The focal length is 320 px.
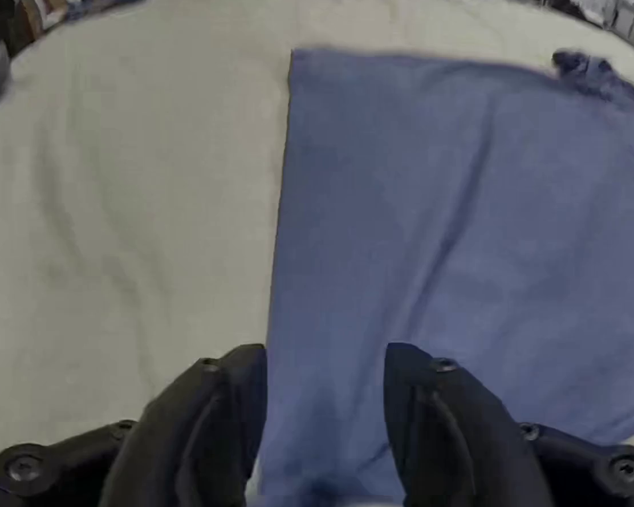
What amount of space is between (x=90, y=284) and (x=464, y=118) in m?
0.373

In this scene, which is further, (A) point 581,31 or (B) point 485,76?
(A) point 581,31

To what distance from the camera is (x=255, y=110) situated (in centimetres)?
29.8

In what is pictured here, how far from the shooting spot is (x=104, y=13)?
1.915ft

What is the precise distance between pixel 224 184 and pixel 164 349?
0.133 meters

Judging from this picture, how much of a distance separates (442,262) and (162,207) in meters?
0.211

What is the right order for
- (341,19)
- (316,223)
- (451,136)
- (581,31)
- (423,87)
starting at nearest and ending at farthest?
(316,223) < (451,136) < (423,87) < (341,19) < (581,31)

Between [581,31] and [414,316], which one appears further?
[581,31]

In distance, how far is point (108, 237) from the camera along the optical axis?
21.3 cm

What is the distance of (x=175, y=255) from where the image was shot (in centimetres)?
21.0

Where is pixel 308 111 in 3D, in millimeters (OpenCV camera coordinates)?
(-8, -139, 297)

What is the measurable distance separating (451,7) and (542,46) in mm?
239

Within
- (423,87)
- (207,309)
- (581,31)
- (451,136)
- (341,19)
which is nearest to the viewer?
(207,309)

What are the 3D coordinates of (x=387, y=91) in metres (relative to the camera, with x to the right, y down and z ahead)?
(0.079, -0.177, 0.322)

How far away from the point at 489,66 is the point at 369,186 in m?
0.319

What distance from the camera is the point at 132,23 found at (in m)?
0.500

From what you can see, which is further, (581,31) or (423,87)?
(581,31)

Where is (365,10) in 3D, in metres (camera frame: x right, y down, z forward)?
(0.094, -0.463, 0.500)

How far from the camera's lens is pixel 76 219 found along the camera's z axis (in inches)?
8.66

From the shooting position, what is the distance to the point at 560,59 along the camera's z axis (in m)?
0.385

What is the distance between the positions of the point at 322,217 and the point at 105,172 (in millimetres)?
203

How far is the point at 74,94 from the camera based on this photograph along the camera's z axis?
0.328 m

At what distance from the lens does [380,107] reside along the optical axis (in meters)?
0.306
